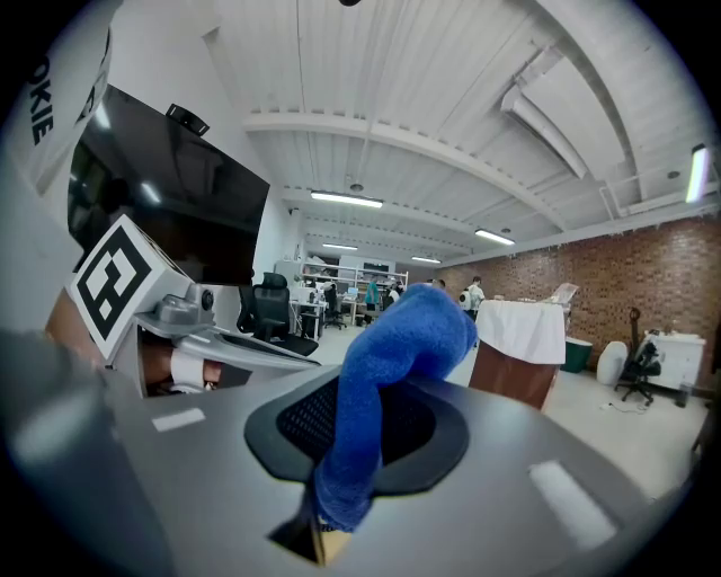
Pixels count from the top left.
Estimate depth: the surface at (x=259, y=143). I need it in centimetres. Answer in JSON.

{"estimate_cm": 174.2}

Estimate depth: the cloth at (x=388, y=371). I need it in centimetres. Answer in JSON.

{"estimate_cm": 7.4}

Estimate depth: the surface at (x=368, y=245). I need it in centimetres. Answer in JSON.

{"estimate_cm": 468.8}

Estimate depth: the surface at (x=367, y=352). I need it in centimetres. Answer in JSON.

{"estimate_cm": 7.5}

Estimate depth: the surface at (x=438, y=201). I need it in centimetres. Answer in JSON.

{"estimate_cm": 292.3}

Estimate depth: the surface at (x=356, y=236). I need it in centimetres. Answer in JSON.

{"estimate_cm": 451.9}

